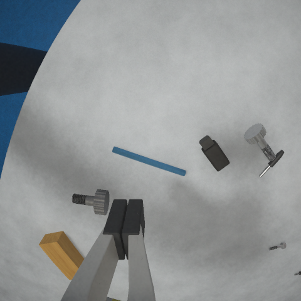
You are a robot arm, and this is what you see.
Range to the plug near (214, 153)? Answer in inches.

~7.7 inches

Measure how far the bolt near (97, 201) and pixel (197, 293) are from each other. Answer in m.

~0.263 metres

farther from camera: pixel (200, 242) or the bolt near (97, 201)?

Pixel (200, 242)

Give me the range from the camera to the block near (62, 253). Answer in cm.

~24.3 centimetres

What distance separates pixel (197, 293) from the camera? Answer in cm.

~29.9 centimetres

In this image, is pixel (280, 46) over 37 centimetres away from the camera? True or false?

False

